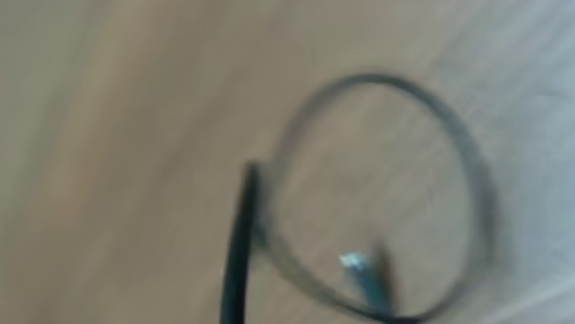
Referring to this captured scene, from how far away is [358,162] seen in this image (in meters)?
0.336

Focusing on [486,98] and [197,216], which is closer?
[486,98]

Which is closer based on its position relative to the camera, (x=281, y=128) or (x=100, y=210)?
(x=281, y=128)

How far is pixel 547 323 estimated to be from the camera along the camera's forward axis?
0.878 ft

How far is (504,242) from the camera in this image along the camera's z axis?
279 millimetres

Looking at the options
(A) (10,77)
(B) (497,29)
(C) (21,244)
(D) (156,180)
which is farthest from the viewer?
(C) (21,244)

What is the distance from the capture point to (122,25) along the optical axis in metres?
0.501

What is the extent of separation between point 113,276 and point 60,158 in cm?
14.5

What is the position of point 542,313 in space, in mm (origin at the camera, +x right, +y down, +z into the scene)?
(110, 66, 269)

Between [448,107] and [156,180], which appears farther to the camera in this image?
[156,180]

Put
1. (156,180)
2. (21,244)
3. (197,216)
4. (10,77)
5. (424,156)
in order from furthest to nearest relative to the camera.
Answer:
(21,244)
(10,77)
(156,180)
(197,216)
(424,156)

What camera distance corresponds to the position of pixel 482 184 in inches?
11.26

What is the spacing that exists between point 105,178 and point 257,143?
0.209 metres

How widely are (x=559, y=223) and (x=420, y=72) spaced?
9.5 cm

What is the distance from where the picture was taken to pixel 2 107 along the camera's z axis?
1.817ft

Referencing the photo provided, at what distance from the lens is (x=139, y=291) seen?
51.1 centimetres

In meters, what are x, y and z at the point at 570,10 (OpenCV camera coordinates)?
(0.113, -0.061, 0.255)

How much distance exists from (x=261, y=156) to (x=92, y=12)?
0.230 meters

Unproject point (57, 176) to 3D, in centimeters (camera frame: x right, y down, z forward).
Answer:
(-24.1, 1.6, 61.6)

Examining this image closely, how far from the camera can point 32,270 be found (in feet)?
2.238

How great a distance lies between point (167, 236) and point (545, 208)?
295 millimetres

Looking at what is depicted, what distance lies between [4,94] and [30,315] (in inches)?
11.58

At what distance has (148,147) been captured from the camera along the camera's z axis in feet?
1.589
